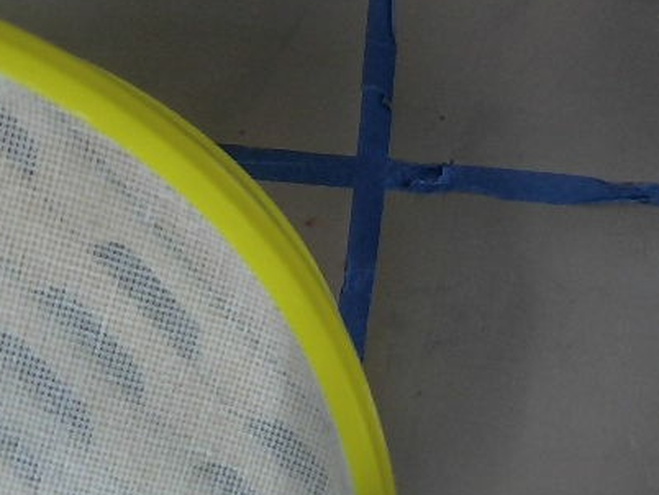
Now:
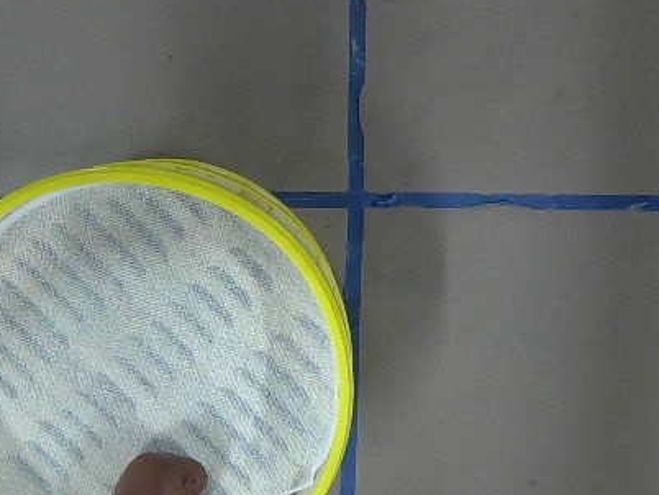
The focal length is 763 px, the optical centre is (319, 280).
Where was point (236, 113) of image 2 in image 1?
out of view
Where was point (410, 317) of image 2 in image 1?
[457, 404]
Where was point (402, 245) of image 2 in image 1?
[453, 266]
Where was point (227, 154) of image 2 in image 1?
[119, 60]
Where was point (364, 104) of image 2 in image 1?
out of view
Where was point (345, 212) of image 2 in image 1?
[347, 195]
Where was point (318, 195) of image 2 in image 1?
[297, 159]
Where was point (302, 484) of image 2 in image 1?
out of view
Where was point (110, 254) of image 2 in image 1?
out of view
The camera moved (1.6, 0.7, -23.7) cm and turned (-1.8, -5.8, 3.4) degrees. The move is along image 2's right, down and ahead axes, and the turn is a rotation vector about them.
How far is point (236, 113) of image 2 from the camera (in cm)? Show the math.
Same point in image 1: out of view, so can't triangulate
Depth by eye ≈ 46.6 cm
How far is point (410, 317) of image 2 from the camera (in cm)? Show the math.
Same point in image 1: (457, 404)
Lens distortion: small
Corrected for the turn = (457, 404) rotated by (1.8, 5.8, -3.4) degrees = (544, 371)
Shift in x = 544 − 410 = 134 px
Pixels from centre = 544 − 319 = 225 px
Depth = (focal length × move right − pixels from centre × move ahead) / shift = (763 × 1.6 − 225 × (-23.7)) / 134 = (1220.8 − (-5332.5)) / 134 = 6553.3 / 134 = 48.9 cm
